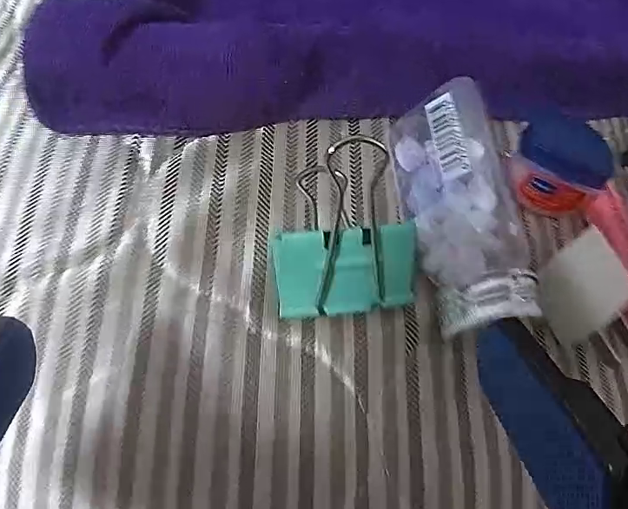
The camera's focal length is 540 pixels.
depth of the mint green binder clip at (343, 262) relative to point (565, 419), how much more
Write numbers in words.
eight centimetres
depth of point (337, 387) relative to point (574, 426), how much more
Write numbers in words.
eight centimetres
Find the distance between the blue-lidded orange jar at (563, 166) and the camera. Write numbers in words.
seventeen centimetres
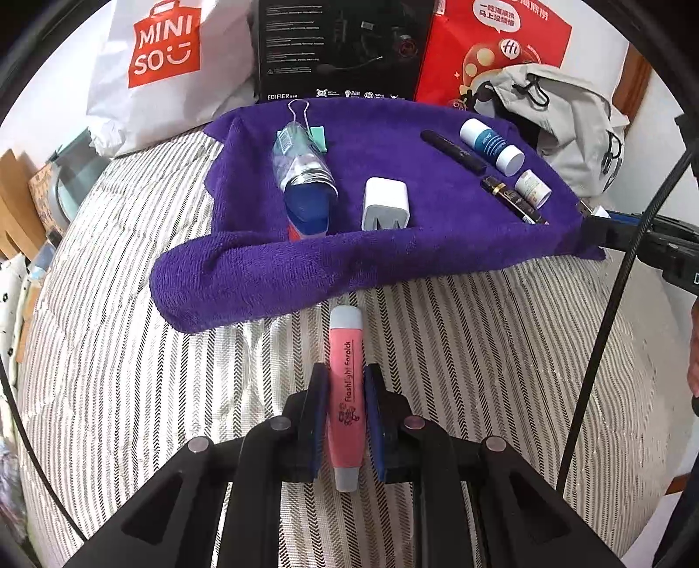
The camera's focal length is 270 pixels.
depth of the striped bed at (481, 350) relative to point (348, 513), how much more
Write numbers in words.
five centimetres
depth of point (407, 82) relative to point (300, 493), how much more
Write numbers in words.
seventeen centimetres
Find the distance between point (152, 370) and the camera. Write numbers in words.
twelve centimetres
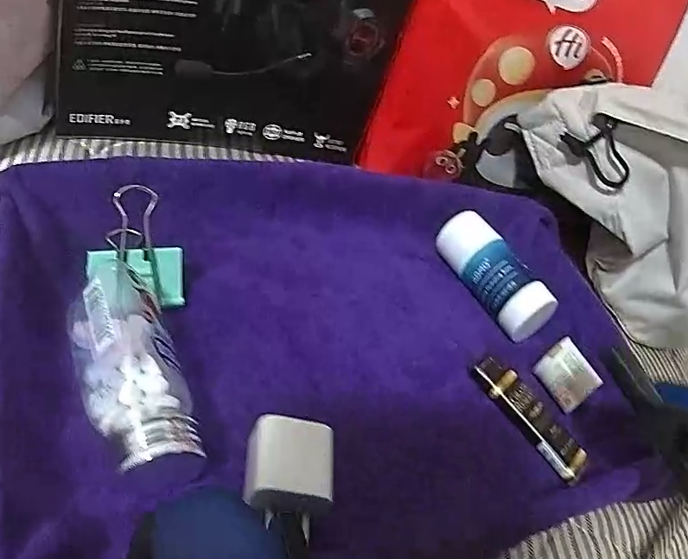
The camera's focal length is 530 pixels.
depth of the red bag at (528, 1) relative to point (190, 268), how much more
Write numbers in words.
six centimetres
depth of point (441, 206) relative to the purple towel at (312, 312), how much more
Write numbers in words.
eight centimetres
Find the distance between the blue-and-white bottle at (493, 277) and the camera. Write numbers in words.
thirty centimetres
